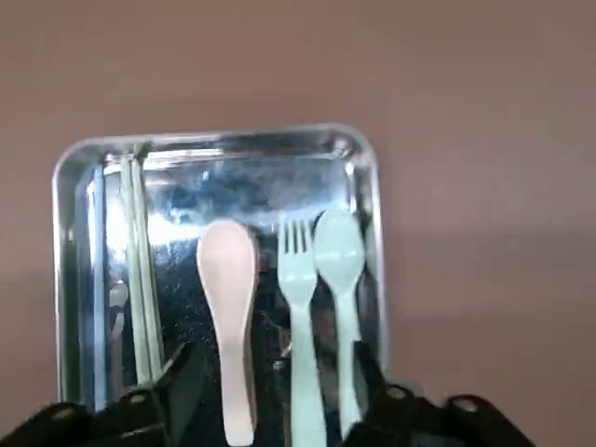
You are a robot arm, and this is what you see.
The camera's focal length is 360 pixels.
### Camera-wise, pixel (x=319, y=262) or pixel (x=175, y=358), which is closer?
pixel (x=175, y=358)

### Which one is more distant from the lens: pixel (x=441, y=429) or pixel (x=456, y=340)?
pixel (x=456, y=340)

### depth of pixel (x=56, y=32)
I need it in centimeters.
25.7

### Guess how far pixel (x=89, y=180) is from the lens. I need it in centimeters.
24.6

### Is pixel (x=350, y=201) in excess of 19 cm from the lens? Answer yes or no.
yes

